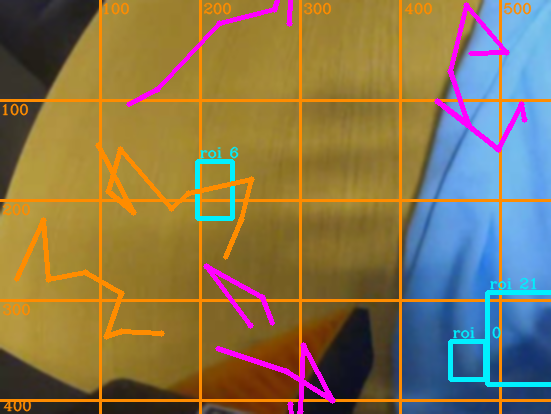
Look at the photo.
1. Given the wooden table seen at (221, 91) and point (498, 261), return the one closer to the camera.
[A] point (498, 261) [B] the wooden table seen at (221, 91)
A
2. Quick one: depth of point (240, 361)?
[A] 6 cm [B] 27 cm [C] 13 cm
C
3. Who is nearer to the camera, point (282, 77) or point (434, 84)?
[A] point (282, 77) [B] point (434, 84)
B
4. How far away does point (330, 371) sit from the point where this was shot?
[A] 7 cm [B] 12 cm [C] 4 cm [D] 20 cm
B
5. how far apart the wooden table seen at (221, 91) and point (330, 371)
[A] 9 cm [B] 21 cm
B
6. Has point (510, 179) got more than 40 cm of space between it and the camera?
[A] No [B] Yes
A
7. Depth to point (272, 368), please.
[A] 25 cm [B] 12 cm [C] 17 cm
B
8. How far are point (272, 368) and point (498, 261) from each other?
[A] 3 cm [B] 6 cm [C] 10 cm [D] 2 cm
C
